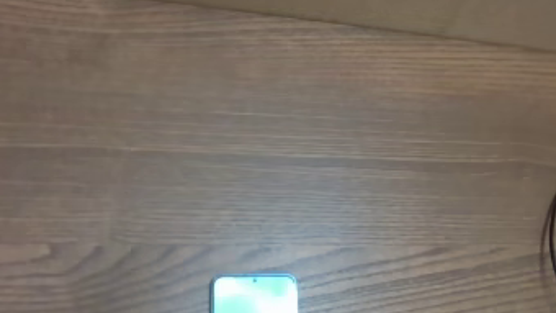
Distance of pixel <450, 231> from the lens? A rough figure will do.
540 millimeters from the camera.

Pixel <162, 238> from pixel <406, 208>, distance? A rough figure will do.
I get 242 millimeters.

At what distance from the camera does pixel <486, 312> appear? A rough figure will do.
514 millimeters, roughly.

